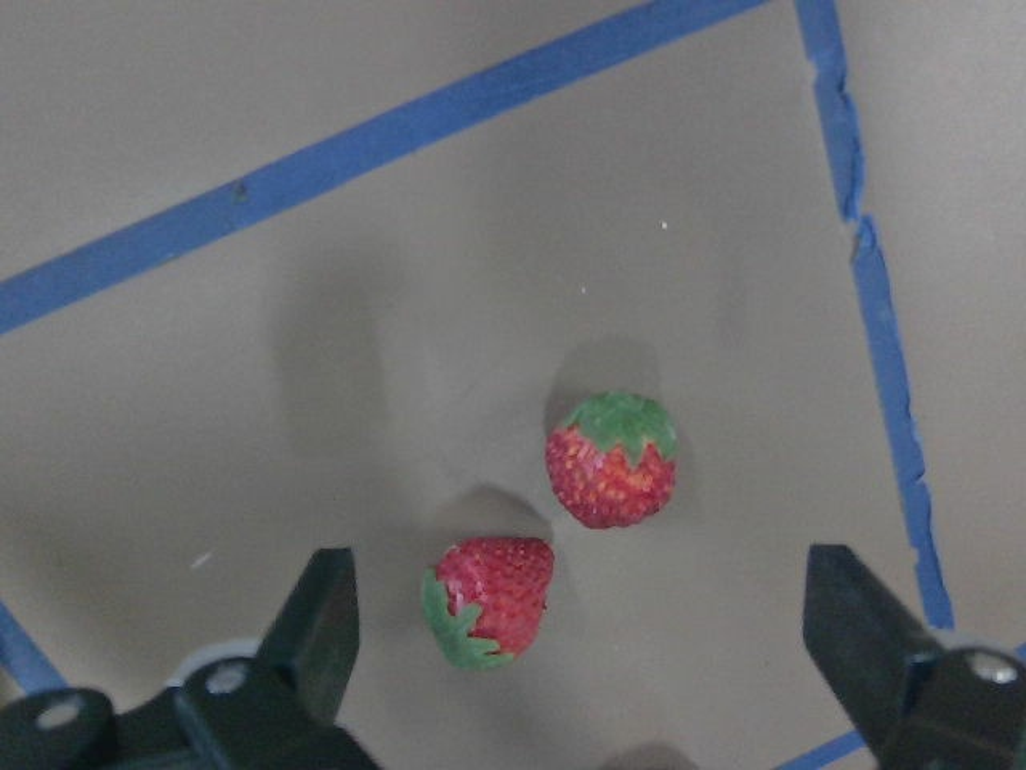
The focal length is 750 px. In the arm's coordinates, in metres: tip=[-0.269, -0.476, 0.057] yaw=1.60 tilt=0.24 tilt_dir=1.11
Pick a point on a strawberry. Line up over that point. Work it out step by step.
Strawberry: pixel (483, 597)
Going straight down, the gripper lands at: (538, 479)
Error right in the image ~ -0.018 m
Error up in the image ~ -0.015 m
Image right, in the arm's axes = (cos(yaw), sin(yaw)) = (cos(1.60), sin(1.60)) = (-0.029, 1.000)
Image up, in the arm's axes = (-sin(yaw), cos(yaw)) = (-1.000, -0.029)
Move = error right * image right + error up * image up = -0.018 * (-0.029, 1.000) + (-0.015) * (-1.000, -0.029) = (0.016, -0.018) m
Goal = tip + move = (-0.269, -0.476) + (0.016, -0.018) = (-0.253, -0.494) m
Length of the move = sqrt(0.016**2 + (-0.018)**2) = 0.024 m
Already lined up (within 0.02 m)? 0.024 >= 0.02, so no
